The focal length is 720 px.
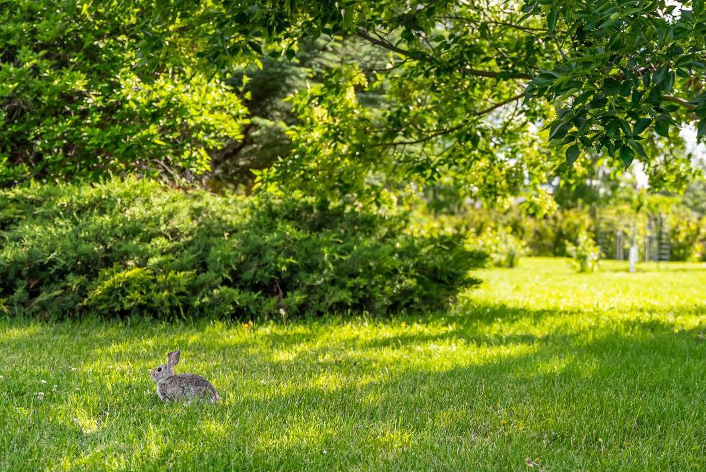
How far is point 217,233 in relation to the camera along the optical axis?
8.06 metres

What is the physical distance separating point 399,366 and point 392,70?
3.93m

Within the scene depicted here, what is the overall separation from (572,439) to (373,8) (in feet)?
13.1

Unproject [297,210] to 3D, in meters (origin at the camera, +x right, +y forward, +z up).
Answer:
(-0.65, 8.57, 0.30)

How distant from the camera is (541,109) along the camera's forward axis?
26.2 feet

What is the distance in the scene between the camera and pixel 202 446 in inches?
136

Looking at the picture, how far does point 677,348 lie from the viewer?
620 cm

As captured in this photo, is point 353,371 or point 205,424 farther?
point 353,371

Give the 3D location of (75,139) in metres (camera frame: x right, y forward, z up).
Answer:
(-3.49, 9.30, 1.21)

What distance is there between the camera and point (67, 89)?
29.4 ft

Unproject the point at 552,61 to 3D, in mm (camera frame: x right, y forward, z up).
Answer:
(1824, 6595, 1595)

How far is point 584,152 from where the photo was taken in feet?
26.7

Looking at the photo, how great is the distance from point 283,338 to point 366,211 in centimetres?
269

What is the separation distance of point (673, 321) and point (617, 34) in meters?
5.67

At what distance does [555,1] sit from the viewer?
3.36m

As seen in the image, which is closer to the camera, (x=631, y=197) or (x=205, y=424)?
(x=205, y=424)

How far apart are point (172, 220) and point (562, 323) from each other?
438 cm

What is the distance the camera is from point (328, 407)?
423cm

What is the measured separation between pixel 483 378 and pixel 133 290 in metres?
3.67

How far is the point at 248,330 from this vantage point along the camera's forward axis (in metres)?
6.80

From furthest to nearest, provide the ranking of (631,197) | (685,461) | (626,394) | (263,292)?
(631,197) > (263,292) > (626,394) > (685,461)

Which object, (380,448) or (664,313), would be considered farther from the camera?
(664,313)

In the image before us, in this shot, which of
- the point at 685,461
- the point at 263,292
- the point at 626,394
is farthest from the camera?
the point at 263,292
